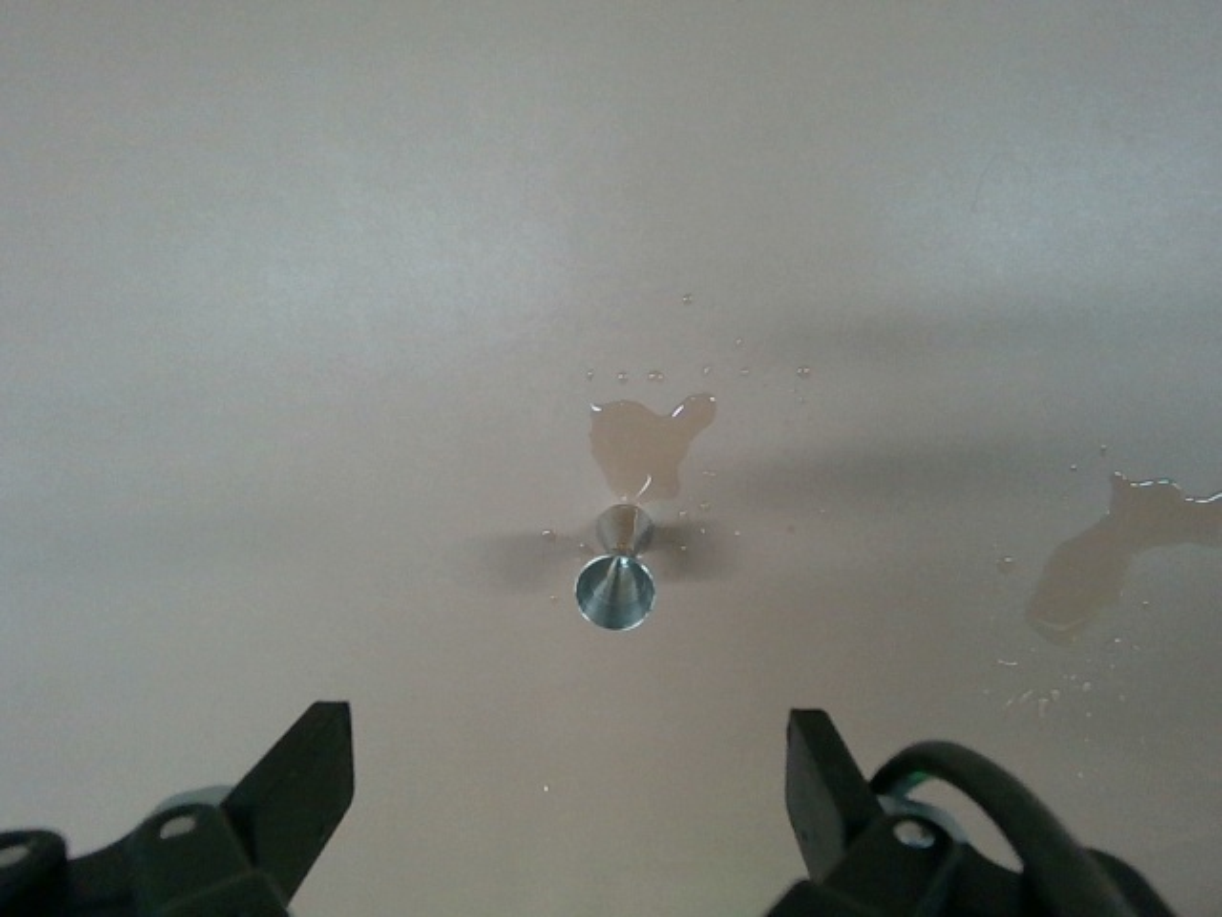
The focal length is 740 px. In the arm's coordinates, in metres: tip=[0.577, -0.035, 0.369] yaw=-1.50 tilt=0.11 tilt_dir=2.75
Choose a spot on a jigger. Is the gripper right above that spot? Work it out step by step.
Jigger: pixel (613, 587)
Where the gripper would land: (629, 453)
Error right in the image ~ -0.006 m
Error up in the image ~ -0.063 m
Image right, in the arm's axes = (cos(yaw), sin(yaw)) = (cos(-1.50), sin(-1.50)) = (0.071, -0.997)
Image up, in the arm's axes = (-sin(yaw), cos(yaw)) = (0.997, 0.071)
Move = error right * image right + error up * image up = -0.006 * (0.071, -0.997) + (-0.063) * (0.997, 0.071) = (-0.063, 0.002) m
New position = tip + move = (0.577, -0.035) + (-0.063, 0.002) = (0.514, -0.033) m
Length of the move = sqrt((-0.063)**2 + 0.002**2) = 0.063 m
Lined up (within 0.02 m)? 0.063 >= 0.02, so no
